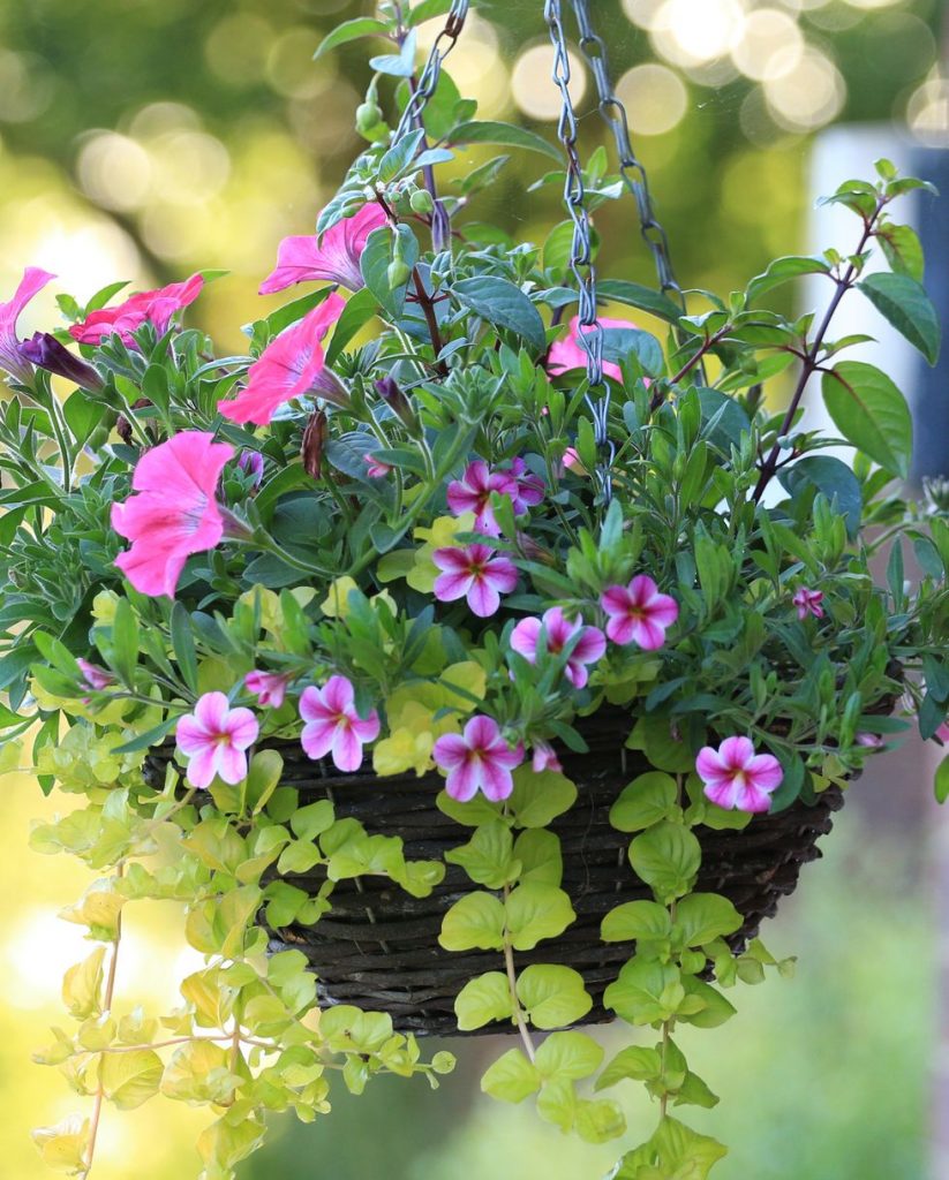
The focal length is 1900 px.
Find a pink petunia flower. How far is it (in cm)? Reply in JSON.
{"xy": [171, 509], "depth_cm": 78.0}
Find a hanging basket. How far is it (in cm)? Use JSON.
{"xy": [594, 880], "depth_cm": 84.2}
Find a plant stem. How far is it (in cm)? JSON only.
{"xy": [815, 353], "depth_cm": 94.2}
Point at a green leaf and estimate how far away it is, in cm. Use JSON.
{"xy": [870, 414], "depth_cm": 96.5}
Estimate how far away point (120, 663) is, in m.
0.779
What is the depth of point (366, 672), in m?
0.765
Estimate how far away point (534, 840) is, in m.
0.818
